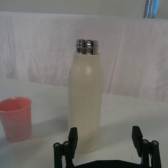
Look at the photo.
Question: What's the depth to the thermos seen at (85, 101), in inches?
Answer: Around 9.7 in.

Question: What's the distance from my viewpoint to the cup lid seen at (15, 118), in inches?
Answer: About 11.0 in from the camera.

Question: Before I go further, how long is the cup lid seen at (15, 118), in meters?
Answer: I'd put the cup lid seen at (15, 118) at 0.100 m.

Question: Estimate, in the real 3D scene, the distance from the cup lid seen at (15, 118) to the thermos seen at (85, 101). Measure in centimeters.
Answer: Around 15.6 cm, point to point.

